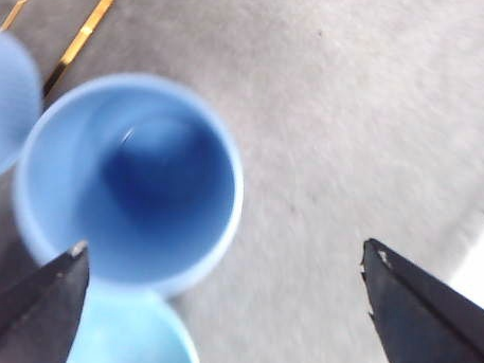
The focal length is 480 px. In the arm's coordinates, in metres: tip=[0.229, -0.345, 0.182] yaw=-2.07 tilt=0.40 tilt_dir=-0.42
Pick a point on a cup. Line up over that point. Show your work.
Cup: pixel (128, 167)
Spot straight below the gripper: (239, 201)
Gap right in the image: about -0.065 m
Gap up in the image: about 0.021 m
Image right, in the arm's axes = (cos(yaw), sin(yaw)) = (cos(-2.07), sin(-2.07)) = (-0.479, -0.878)
Image up, in the arm's axes = (-sin(yaw), cos(yaw)) = (0.878, -0.479)
Move = gap right * image right + gap up * image up = -0.065 * (-0.479, -0.878) + 0.021 * (0.878, -0.479) = (0.050, 0.047) m
New position = tip + move = (0.229, -0.345) + (0.050, 0.047) = (0.279, -0.298) m
Distance to move = sqrt(0.050^2 + 0.047^2) = 0.069 m
Lined up to begin with (within 0.02 m)? 0.069 >= 0.02, so no
